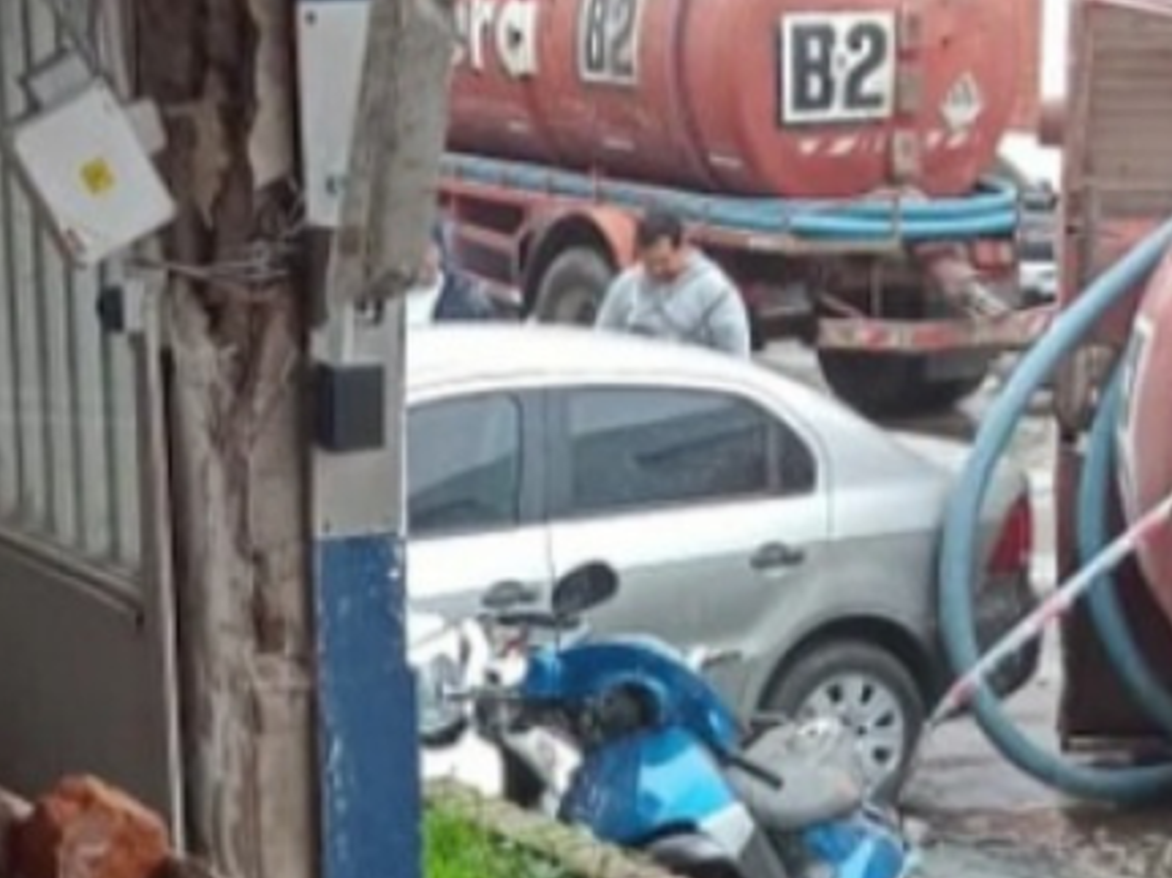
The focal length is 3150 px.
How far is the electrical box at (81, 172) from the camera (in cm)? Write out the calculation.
Edge pixels: (45, 101), (125, 251)
Actual size ≈ 26.6 cm
Size in the image = √((125 - 45)² + (251 - 101)²) = 170 px
Depth = focal length × actual size / size in the image = 3150 × 26.6 / 170 = 492.9 cm
